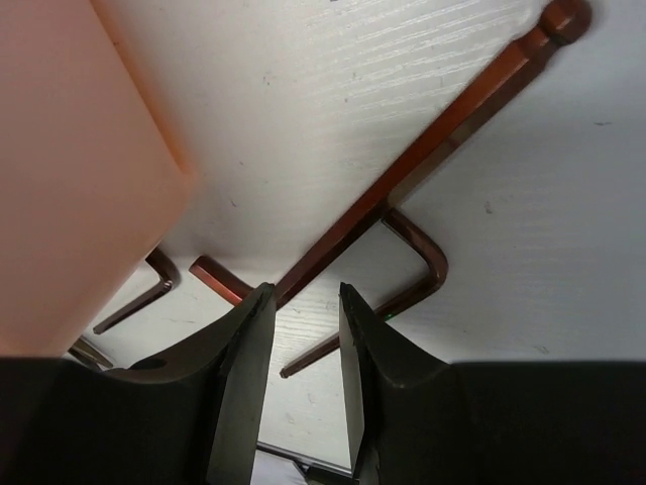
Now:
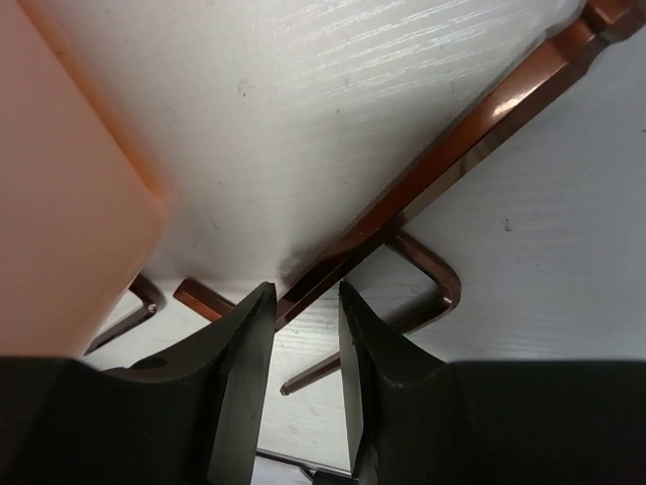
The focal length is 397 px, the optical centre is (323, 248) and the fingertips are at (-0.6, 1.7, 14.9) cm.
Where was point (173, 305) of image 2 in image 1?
[187, 283]
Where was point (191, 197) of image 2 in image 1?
[214, 176]
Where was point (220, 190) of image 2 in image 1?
[241, 170]
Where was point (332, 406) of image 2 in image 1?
[329, 393]
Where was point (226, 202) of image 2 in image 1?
[244, 181]
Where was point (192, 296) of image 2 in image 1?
[206, 271]
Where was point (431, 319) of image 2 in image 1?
[420, 298]
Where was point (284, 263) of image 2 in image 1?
[290, 240]
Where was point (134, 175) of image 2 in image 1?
[168, 152]
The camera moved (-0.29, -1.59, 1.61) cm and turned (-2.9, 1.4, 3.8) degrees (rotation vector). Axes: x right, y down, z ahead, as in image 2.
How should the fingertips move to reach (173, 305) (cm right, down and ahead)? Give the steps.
Same point in image 1: (187, 283)
Lens distortion: small
Without the rotation = (187, 283) rotated by (2.9, -1.4, -3.8) degrees = (179, 272)
Disparity in y = 272 - 305 = -33 px
Pixels from centre = 272 - 248 = 24 px
Depth = (focal length * move down - pixels from centre * move ahead) / disparity = (397 * (-1.59) - 24 * 1.61) / (-33) = (-631.23 - 38.64) / (-33) = -669.87 / (-33) = 20.3 cm
Right of the camera = (x - centre x) * depth / focal length = (173 - 323) * 20.3 / 397 = -7.7 cm
Down from the camera = (y - centre y) * depth / focal length = (305 - 248) * 20.3 / 397 = 2.9 cm
Offset = (right, down, depth) - fingertips = (-7.7, 2.9, 20.3) - (-0.6, 1.7, 14.9) = (-7.1, 1.2, 5.4) cm
Between the fingers? no
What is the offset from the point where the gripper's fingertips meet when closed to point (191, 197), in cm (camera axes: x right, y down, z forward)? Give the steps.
Same point in image 1: (214, 176)
Lens distortion: small
Without the rotation = (214, 176) rotated by (2.9, -1.4, -3.8) degrees = (197, 162)
Disparity in y = 162 - 197 = -35 px
Pixels from centre = 162 - 248 = -86 px
Depth = (focal length * move down - pixels from centre * move ahead) / disparity = (397 * (-1.59) - (-86) * 1.61) / (-35) = (-631.23 - (-138.46)) / (-35) = -492.77 / (-35) = 14.1 cm
Right of the camera = (x - centre x) * depth / focal length = (191 - 323) * 14.1 / 397 = -4.7 cm
Down from the camera = (y - centre y) * depth / focal length = (197 - 248) * 14.1 / 397 = -1.8 cm
Offset = (right, down, depth) - fingertips = (-4.7, -1.8, 14.1) - (-0.6, 1.7, 14.9) = (-4.1, -3.5, -0.8) cm
Between the fingers? no
